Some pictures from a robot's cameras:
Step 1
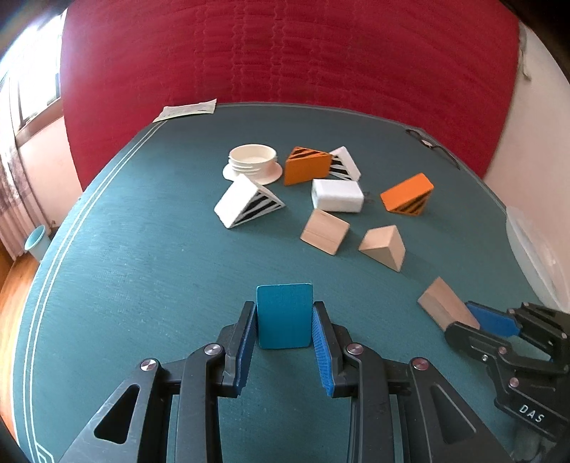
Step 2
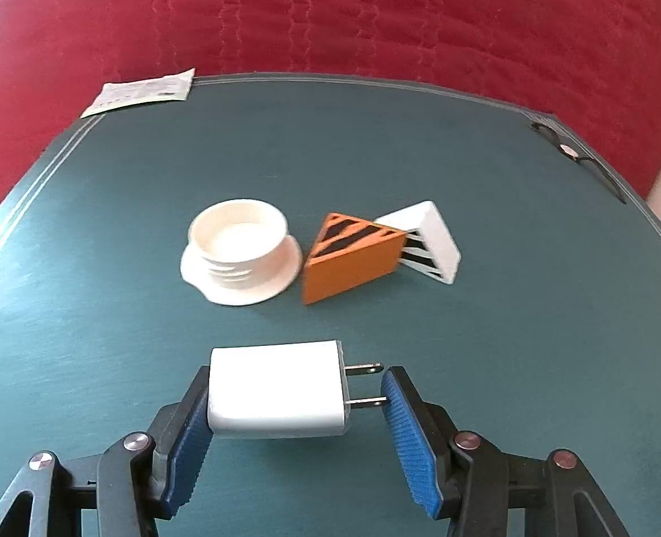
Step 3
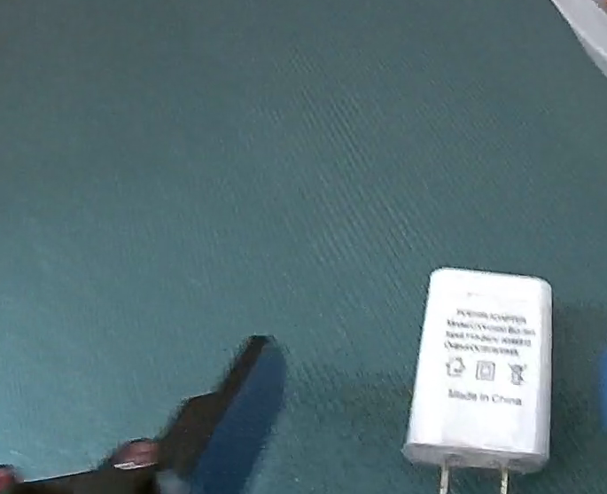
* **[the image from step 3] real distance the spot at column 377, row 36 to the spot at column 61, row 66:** 15.0cm
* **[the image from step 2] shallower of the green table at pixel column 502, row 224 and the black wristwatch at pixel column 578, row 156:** the green table
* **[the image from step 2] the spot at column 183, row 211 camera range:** 21.3cm
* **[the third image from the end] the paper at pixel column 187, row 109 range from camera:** 39.5cm
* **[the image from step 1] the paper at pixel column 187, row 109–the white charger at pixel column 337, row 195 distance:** 44.4cm
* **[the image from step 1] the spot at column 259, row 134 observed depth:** 31.1cm
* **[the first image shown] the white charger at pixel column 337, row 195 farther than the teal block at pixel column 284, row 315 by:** 6.9cm
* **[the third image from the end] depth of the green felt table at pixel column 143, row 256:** 14.6cm
